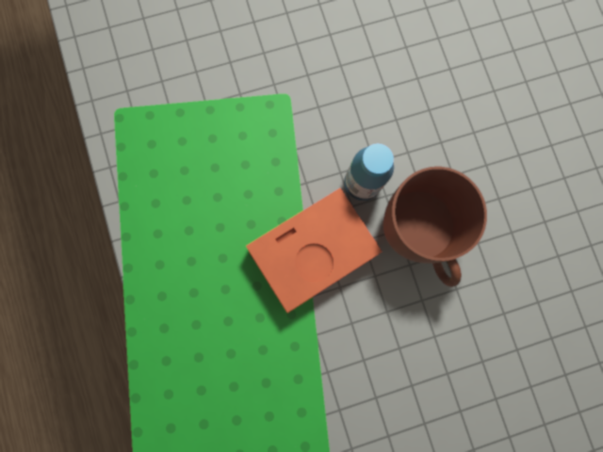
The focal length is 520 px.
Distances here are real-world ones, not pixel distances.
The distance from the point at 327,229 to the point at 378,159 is 9.9 cm.
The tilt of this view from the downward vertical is 9 degrees.
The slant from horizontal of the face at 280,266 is 0 degrees.
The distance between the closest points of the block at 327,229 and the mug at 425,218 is 1.3 cm.
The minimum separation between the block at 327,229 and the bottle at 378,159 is 1.1 cm.
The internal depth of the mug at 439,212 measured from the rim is 7.9 cm.
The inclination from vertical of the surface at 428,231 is 90 degrees.
